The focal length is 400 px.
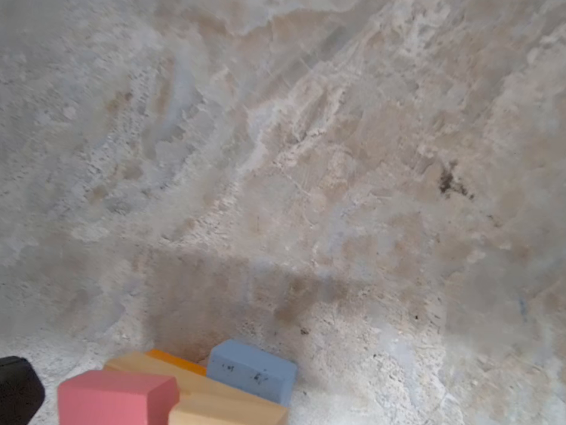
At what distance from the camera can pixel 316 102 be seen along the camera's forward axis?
14.6 centimetres

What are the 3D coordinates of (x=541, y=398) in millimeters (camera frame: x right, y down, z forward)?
(86, 58, 116)

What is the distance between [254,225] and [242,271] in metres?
0.017

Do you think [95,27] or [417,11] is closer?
[417,11]

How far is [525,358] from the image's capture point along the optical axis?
0.388 feet

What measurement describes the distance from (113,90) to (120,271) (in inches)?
2.59

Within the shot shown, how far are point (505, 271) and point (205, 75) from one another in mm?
125

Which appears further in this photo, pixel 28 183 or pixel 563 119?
pixel 28 183

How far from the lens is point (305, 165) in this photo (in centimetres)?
14.7

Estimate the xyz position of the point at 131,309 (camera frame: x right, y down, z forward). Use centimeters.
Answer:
(-5.9, 3.7, 17.1)

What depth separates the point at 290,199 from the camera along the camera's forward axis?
0.148 meters

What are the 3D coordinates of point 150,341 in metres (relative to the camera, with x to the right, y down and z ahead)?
(-0.052, 0.049, 0.169)

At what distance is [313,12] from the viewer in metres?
0.147

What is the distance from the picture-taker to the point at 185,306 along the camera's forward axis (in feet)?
0.534

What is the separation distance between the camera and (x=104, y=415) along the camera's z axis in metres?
0.121

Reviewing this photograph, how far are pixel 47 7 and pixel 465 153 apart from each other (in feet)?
0.555

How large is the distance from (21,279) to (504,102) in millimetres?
201

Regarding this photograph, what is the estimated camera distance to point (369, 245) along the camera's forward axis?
13.8 centimetres

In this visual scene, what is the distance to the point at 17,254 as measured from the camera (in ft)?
0.627

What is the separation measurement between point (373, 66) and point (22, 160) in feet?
0.484

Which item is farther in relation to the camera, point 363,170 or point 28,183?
point 28,183
